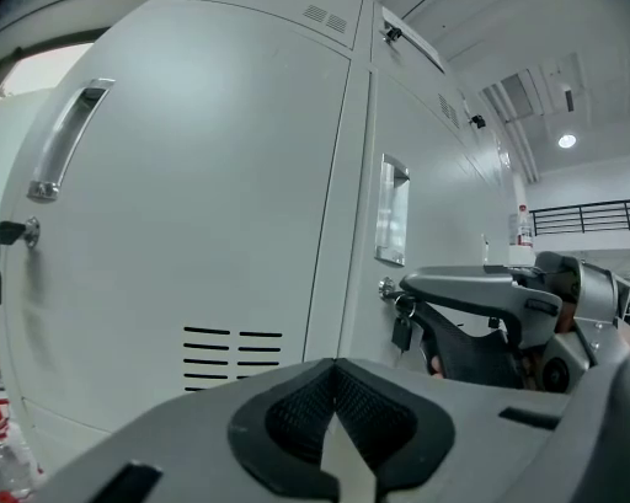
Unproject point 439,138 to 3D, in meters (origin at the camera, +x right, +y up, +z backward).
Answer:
(0.196, 0.189, -0.241)

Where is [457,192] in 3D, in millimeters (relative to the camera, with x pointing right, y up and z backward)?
(222, 99, -244)

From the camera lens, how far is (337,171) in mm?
152

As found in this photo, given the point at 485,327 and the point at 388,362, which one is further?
the point at 485,327

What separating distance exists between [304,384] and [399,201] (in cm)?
18.1

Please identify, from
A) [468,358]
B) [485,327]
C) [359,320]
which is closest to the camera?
[468,358]

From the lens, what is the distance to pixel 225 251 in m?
0.113

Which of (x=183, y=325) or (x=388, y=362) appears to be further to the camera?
(x=388, y=362)

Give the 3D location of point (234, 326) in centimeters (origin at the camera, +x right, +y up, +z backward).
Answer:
(-5.3, -4.8, -11.1)

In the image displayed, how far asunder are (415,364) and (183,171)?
0.281 meters

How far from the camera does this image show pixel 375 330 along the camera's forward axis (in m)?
0.153

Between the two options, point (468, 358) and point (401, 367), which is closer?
point (468, 358)

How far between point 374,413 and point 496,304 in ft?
0.323

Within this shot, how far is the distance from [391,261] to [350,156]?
104mm

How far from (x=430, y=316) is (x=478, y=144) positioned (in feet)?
1.674

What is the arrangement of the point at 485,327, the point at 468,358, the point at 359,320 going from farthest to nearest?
the point at 485,327, the point at 359,320, the point at 468,358

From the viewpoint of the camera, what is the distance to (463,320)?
9.10 inches

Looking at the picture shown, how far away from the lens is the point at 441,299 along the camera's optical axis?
109 mm

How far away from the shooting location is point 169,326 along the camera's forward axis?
0.094 metres

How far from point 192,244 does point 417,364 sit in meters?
0.250

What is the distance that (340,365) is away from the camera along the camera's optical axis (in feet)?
0.299

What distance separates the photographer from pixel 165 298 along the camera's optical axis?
95 millimetres

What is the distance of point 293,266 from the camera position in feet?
0.428
